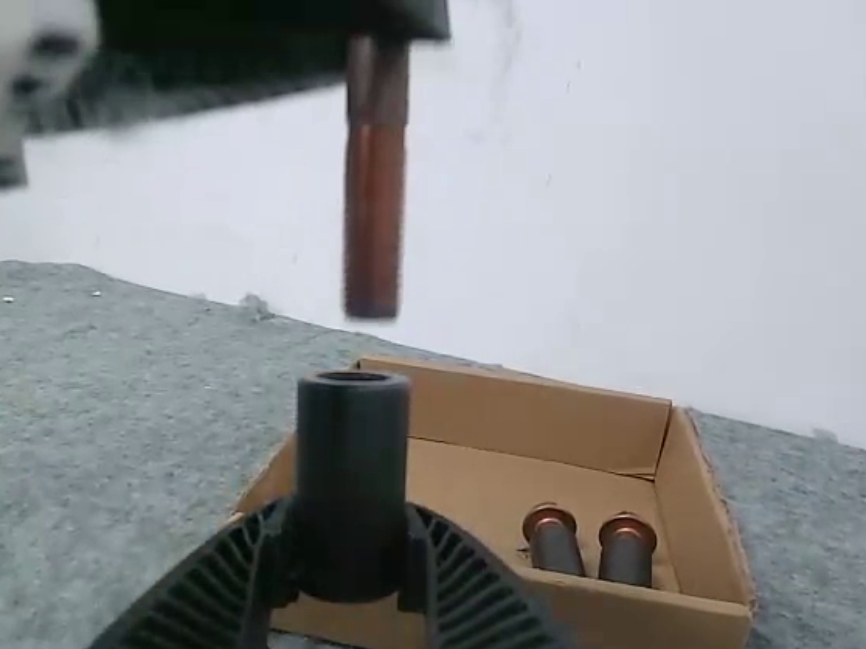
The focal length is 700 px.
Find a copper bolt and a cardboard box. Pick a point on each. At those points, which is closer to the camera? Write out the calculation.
Copper bolt: at (550, 527), depth ≈ 27.8 cm
Cardboard box: at (505, 443), depth ≈ 36.6 cm
Comparison: 27.8 < 36.6
Closer to the camera: copper bolt
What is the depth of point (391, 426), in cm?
11.4
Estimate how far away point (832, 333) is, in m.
0.399
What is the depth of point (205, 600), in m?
0.093
